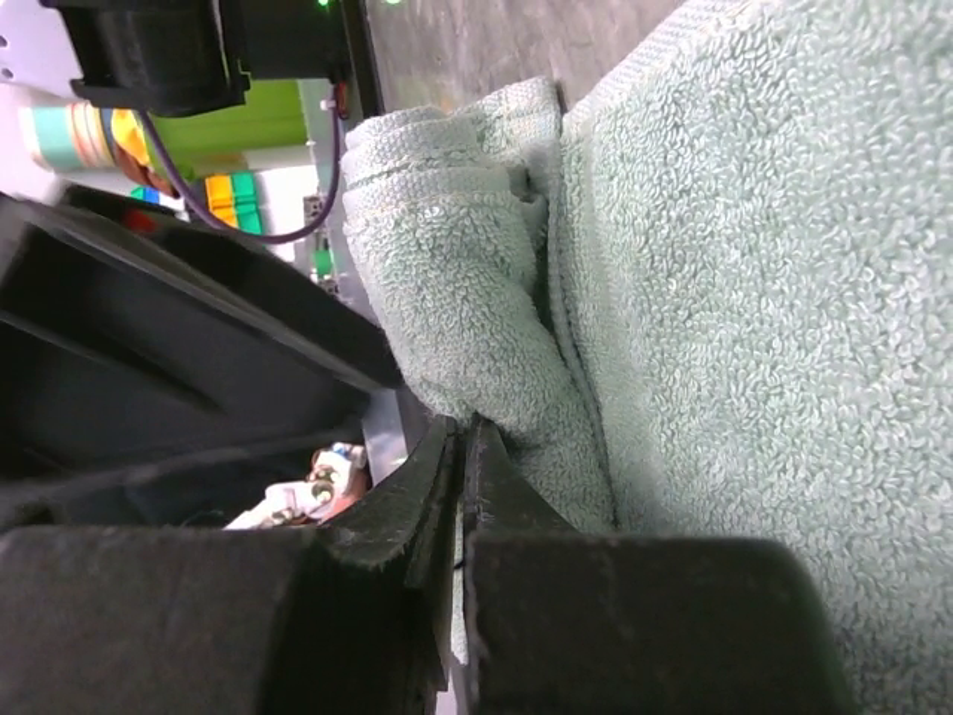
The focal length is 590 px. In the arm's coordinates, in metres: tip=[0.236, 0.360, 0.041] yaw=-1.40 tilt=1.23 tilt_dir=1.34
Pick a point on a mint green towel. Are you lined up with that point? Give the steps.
Mint green towel: pixel (746, 192)
Going straight down, the gripper lands at: (558, 406)
Gap right in the picture ≈ 0.047 m
Gap up in the picture ≈ 0.067 m
Picture right, in the arm's axes = (cos(yaw), sin(yaw)) = (cos(-1.40), sin(-1.40)) = (0.170, -0.985)
Picture up, in the arm's axes = (-sin(yaw), cos(yaw)) = (0.985, 0.170)
Move = gap right × picture right + gap up × picture up = 0.047 × (0.170, -0.985) + 0.067 × (0.985, 0.170) = (0.074, -0.035) m
Target = tip + move = (0.236, 0.360) + (0.074, -0.035) = (0.310, 0.325) m
Length of the move = √(0.074² + (-0.035)²) = 0.082 m
Lined up (within 0.02 m)? 0.082 ≥ 0.02, so no
